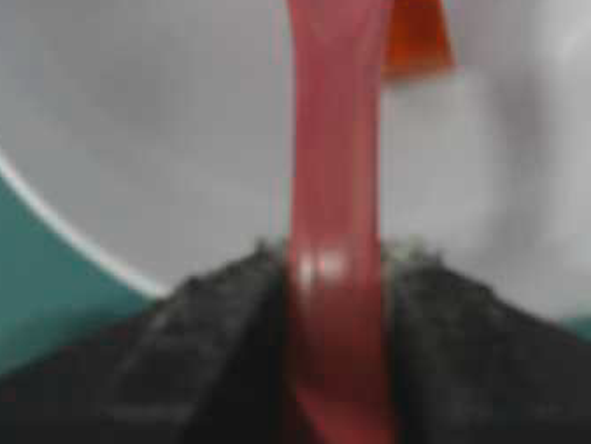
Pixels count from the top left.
> Depth estimate for point <456, 86>, please. Report lengths in inches. Roughly is fine.
About 9 inches
> Less than 3 inches from the camera: is that where point <299, 337> is?
No
> how far away is the small red block from the camera in this shot
Report lengths in inches. Roughly is fine. If it isn't there, say 'None'.
About 8 inches
> how far away is the spoon @ <337, 50> from the camera in this shot
Report lengths in inches. Roughly is fine. If it isn't there, say 'None'.
About 6 inches
